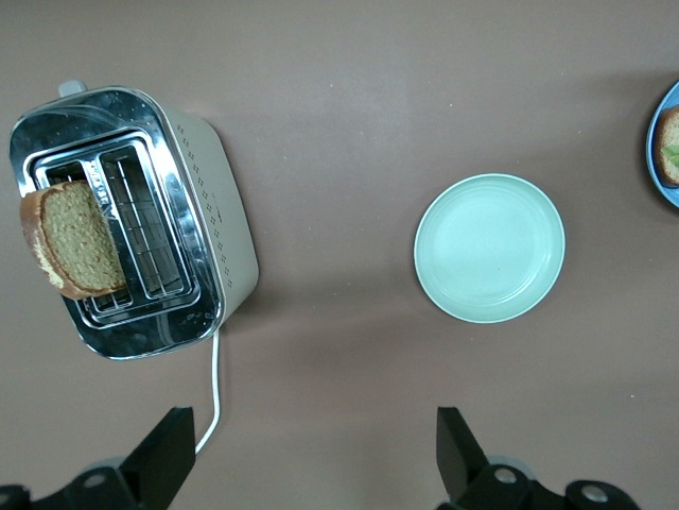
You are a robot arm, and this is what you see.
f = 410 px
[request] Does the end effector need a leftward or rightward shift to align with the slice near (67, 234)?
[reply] left
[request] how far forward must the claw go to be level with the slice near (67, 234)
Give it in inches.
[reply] 7.7 in
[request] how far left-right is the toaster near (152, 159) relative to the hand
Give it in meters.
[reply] 0.161 m to the left
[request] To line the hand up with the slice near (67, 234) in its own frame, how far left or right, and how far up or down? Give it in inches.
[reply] 9.1 in to the left, 2.6 in up
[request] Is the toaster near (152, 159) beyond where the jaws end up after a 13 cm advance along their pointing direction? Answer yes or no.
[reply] yes
